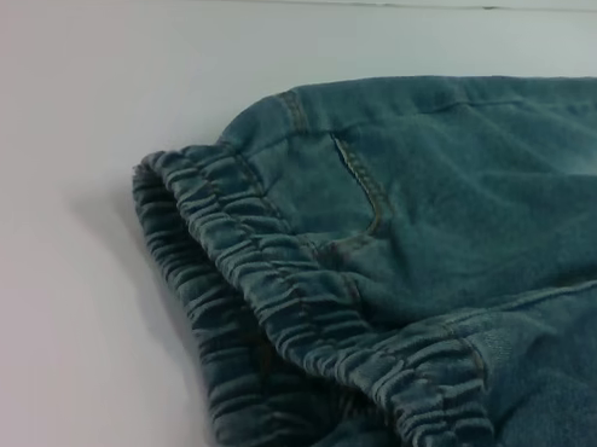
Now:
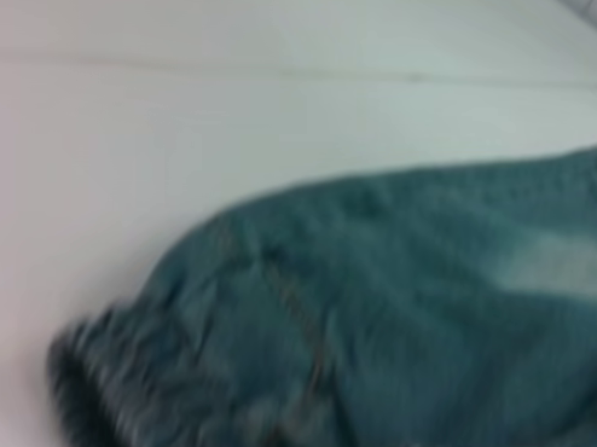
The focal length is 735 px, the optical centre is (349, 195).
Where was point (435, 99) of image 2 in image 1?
[514, 19]
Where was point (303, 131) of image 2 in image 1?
[378, 43]
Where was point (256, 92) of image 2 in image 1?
[330, 7]
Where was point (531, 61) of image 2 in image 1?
out of view
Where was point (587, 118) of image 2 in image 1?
out of view
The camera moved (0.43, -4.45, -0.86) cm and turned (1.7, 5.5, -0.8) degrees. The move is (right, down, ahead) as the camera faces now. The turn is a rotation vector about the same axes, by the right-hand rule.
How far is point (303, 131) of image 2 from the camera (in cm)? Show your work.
Same point in image 1: (378, 43)
Lens distortion: small
Without the rotation = (378, 43) rotated by (-1.7, -5.5, 0.8) degrees = (309, 65)
Parallax in y = 65 - 131 = -66 px
Pixels from centre = 65 - 195 = -130 px
Depth = (focal length * move down - pixels from centre * move ahead) / parallax = (735 * (-4.45) - (-130) * (-0.86)) / (-66) = (-3270.75 - 111.8) / (-66) = -3382.55 / (-66) = 51.3 cm
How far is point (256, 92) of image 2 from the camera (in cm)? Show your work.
Same point in image 1: (330, 7)
Lens distortion: small
Without the rotation = (330, 7) rotated by (-1.7, -5.5, 0.8) degrees = (262, 28)
Parallax in y = 28 - 92 = -64 px
Pixels from centre = 28 - 195 = -167 px
Depth = (focal length * move down - pixels from centre * move ahead) / parallax = (735 * (-4.45) - (-167) * (-0.86)) / (-64) = (-3270.75 - 143.62) / (-64) = -3414.37 / (-64) = 53.3 cm
